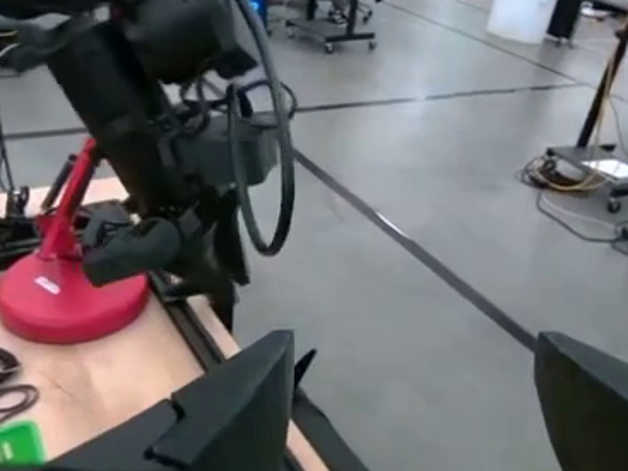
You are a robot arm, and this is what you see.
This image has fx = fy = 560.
1. What vertical jog, in the tool frame, puts the fingertips in line with the green tray at pixel x=11, y=444? [cm] A rough figure will do. Use a full sentence.
To bring the jaws onto the green tray at pixel x=11, y=444 vertically in the wrist view, the gripper should travel 22 cm down.
2. By how much should the gripper move forward to bring its tips level with the green tray at pixel x=11, y=444? [cm] A rough figure will do. Use a full sentence.
For the fingertips to be even with the green tray at pixel x=11, y=444, the arm must advance 24 cm.
3. How far to the side of the end effector does the green tray at pixel x=11, y=444 lie? [cm] A rough figure will do. Use a full sentence.
The lateral shift required before the jaws line up with the green tray at pixel x=11, y=444 is 27 cm left.
